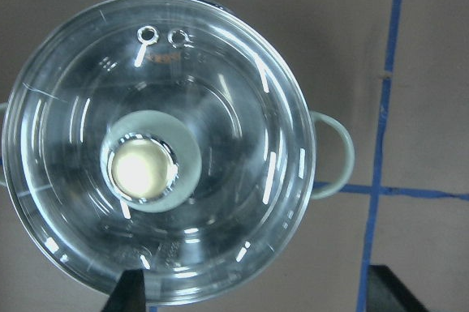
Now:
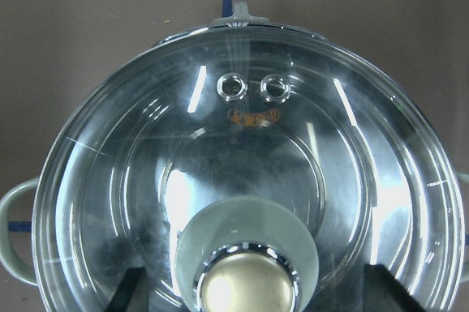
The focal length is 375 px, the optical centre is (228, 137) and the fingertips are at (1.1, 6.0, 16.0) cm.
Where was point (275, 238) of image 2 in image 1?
[171, 139]
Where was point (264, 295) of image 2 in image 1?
[155, 169]
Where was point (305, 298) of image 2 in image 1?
[190, 184]
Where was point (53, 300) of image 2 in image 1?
[16, 191]
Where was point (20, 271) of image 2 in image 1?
out of view
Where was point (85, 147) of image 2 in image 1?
[44, 81]
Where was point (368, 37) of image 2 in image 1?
[287, 18]
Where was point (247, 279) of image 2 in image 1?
[145, 157]
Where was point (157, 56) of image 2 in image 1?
[100, 12]
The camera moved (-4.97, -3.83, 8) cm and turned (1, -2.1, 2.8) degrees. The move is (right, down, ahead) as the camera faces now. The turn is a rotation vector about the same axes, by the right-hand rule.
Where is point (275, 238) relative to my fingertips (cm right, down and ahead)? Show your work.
Same point in image 1: (171, 139)
Lens distortion: small
Without the rotation = (171, 139) rotated by (-1, 2.1, -2.8) degrees = (185, 148)
Shift in x = 185 − 275 = -90 px
Pixels from centre = 185 − 228 = -43 px
Depth = (focal length × move right − pixels from centre × move ahead) / shift = (375 × (-4.97) − (-43) × 8) / (-90) = (-1863.75 − (-344)) / (-90) = -1519.75 / (-90) = 16.9 cm
Right of the camera = (x − centre x) × depth / focal length = (275 − 228) × 16.9 / 375 = 2.1 cm
Down from the camera = (y − centre y) × depth / focal length = (238 − 137) × 16.9 / 375 = 4.6 cm
Offset = (right, down, depth) − fingertips = (2.1, 4.6, 16.9) − (1.1, 6.0, 16.0) = (1.0, -1.4, 0.9) cm
Would closing now pinch that exact spot? maybe
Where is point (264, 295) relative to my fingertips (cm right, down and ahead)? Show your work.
Same point in image 1: (155, 169)
Lens distortion: small
Without the rotation = (155, 169) rotated by (-1, 2.1, -2.8) degrees = (171, 179)
Shift in y = 179 − 295 = -116 px
Pixels from centre = 179 − 137 = 42 px
Depth = (focal length × move down − pixels from centre × move ahead) / shift = (375 × (-3.83) − 42 × 8) / (-116) = (-1436.25 − 336) / (-116) = -1772.25 / (-116) = 15.3 cm
Right of the camera = (x − centre x) × depth / focal length = (264 − 228) × 15.3 / 375 = 1.5 cm
Down from the camera = (y − centre y) × depth / focal length = (295 − 137) × 15.3 / 375 = 6.4 cm
Offset = (right, down, depth) − fingertips = (1.5, 6.4, 15.3) − (1.1, 6.0, 16.0) = (0.4, 0.4, -0.7) cm
Would closing now pinch that exact spot? yes
